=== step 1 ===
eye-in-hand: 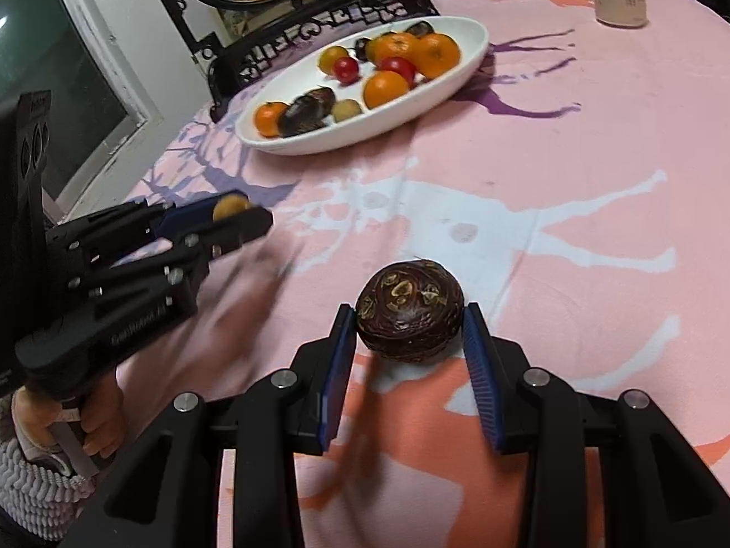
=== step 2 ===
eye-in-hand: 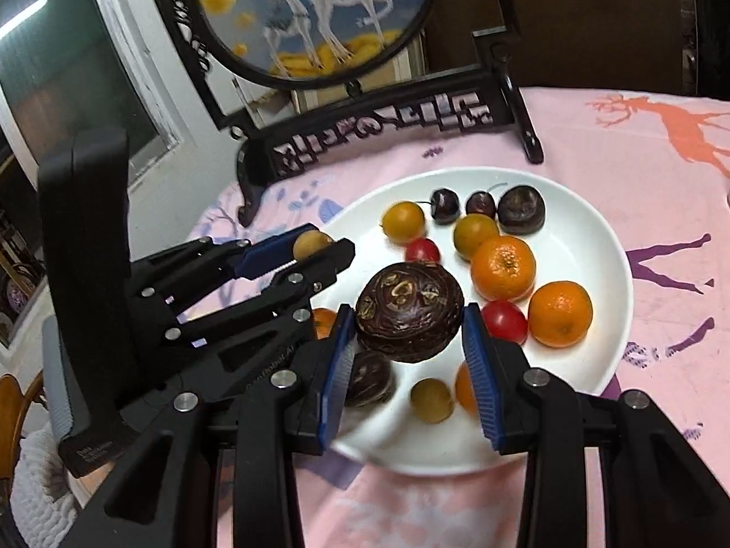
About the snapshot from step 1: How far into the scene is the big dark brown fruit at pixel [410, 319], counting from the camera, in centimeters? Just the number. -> 11.2
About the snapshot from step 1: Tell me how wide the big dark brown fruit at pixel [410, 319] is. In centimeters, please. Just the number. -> 3.8
